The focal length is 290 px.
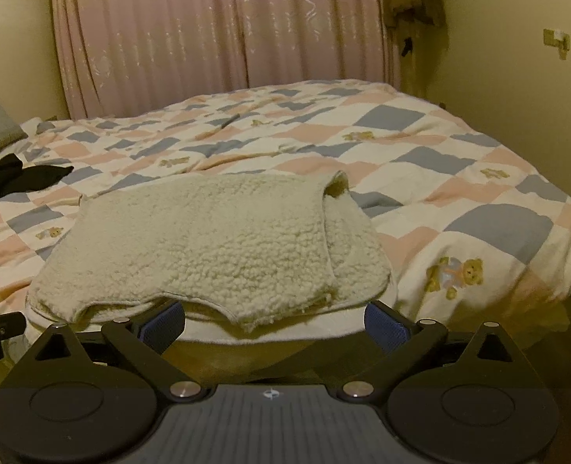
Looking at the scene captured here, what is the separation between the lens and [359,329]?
250mm

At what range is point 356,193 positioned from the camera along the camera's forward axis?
1.556 feet

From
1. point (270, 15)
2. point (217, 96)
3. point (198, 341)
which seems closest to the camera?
point (198, 341)

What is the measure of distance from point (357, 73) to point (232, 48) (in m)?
0.932

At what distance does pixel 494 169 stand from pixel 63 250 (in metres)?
0.824

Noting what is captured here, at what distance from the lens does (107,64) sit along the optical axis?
1613 mm

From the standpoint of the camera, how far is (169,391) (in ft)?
0.175

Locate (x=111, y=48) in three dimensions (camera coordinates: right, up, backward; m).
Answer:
(-1.267, 1.367, -1.550)

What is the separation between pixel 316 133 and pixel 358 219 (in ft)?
1.515

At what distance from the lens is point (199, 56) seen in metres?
1.729

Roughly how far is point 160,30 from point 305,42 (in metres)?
1.039

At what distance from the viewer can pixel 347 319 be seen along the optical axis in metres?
0.262

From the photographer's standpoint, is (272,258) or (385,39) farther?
(385,39)

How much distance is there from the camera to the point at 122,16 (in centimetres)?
142.4

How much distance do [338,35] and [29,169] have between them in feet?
6.743

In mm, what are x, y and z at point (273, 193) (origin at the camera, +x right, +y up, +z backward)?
(-17, 53, -402)

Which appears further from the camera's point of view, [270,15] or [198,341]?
[270,15]

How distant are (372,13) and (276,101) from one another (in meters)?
1.338

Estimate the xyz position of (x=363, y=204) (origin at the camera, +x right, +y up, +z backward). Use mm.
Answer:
(123, 44, -447)

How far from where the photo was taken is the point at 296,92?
1.273 metres

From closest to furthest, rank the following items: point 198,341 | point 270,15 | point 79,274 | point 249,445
1. point 249,445
2. point 198,341
3. point 79,274
4. point 270,15

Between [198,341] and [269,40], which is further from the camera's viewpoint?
[269,40]

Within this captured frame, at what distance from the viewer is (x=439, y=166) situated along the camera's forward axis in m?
0.527
